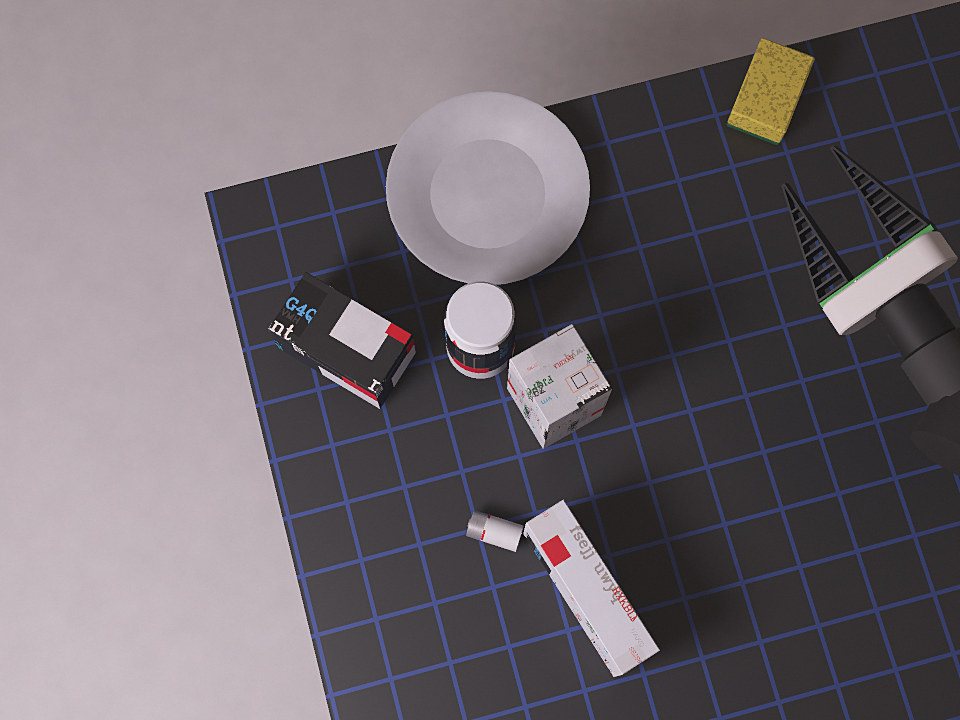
The camera is separated from the battery near (494, 530) by 1.43 m.
The camera is separated from the jar near (480, 329) by 1.37 m.
The camera is separated from the plate near (487, 188) by 1.53 m.
The camera is separated from the sponge near (770, 91) by 1.52 m.
The camera is separated from the spot at (280, 326) by 1.43 m.
The camera is separated from the spot at (400, 661) by 1.43 m.
From where the picture was taken, the spot at (222, 663) is about 2.12 m away.
Between the spot at (884, 283) and the spot at (231, 505), the one more in the foreground is the spot at (884, 283).
